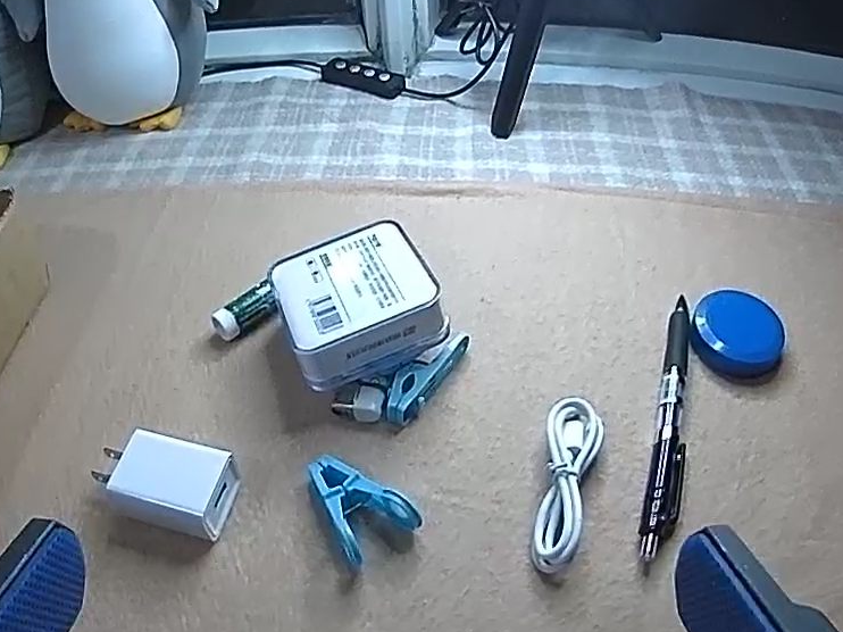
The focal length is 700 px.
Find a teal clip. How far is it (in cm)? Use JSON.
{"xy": [345, 491], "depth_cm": 27.7}
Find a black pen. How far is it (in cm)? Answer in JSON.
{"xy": [660, 512], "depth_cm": 26.2}
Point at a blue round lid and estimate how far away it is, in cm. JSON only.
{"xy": [736, 332], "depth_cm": 31.6}
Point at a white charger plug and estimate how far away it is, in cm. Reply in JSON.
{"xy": [181, 487], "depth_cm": 27.0}
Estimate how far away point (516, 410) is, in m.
0.313
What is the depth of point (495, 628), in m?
0.245
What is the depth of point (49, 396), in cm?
33.7
